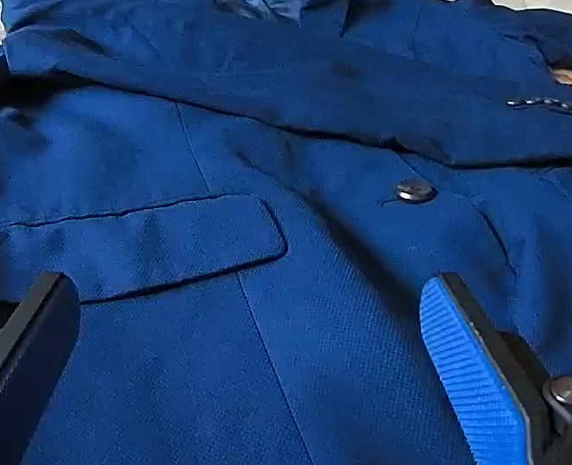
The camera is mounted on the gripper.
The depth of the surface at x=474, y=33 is 42.7 centimeters.
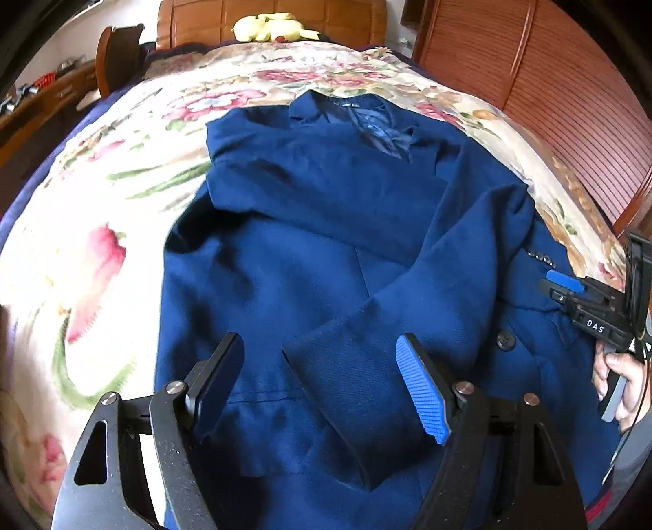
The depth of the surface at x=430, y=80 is 65.2 centimeters.
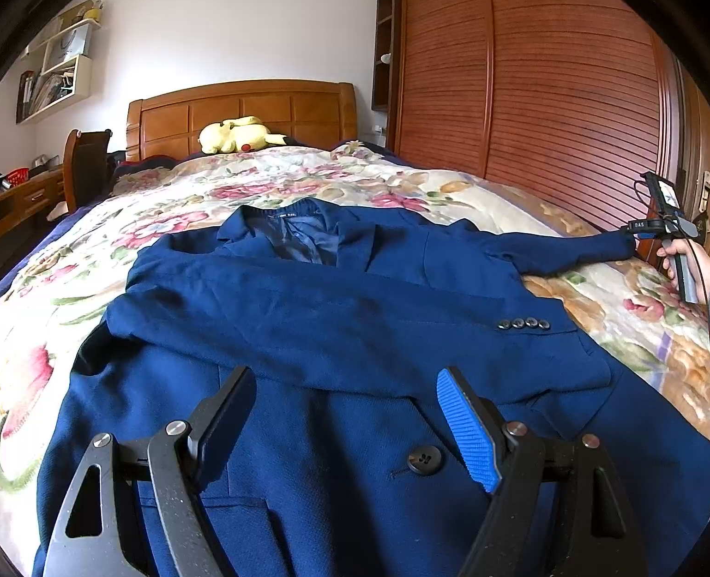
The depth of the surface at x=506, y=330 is 21.6 centimeters.
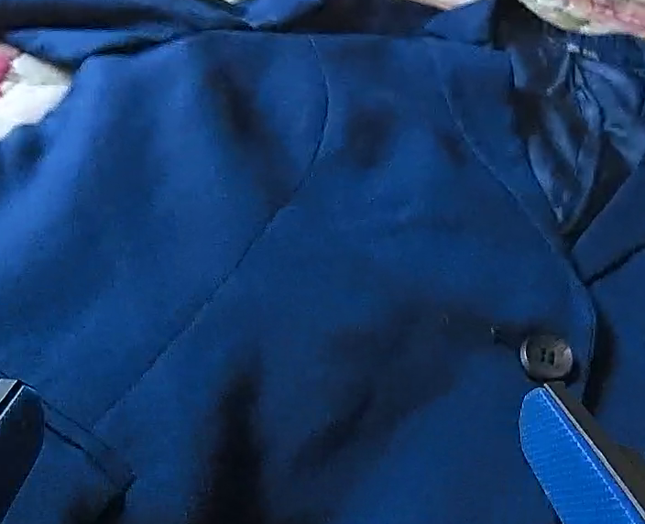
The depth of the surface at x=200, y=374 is 16.4 centimeters.
